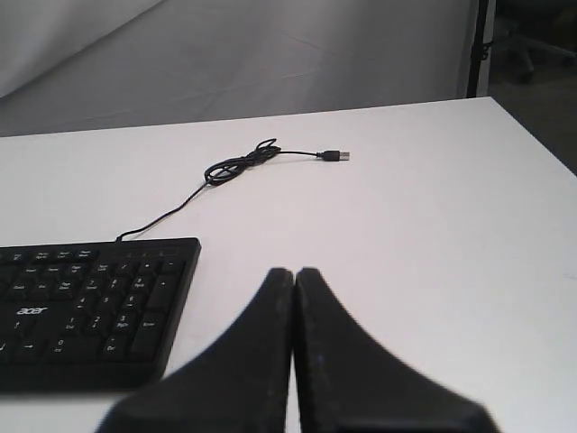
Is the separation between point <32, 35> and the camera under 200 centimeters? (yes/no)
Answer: Yes.
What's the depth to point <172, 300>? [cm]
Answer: That's 32.1 centimeters.
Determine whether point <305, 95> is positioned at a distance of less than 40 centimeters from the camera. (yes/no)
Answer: No.
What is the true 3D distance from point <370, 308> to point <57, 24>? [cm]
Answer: Straight line: 102.7 centimeters.
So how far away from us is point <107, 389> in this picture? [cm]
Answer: I'd say 27.8 centimeters.
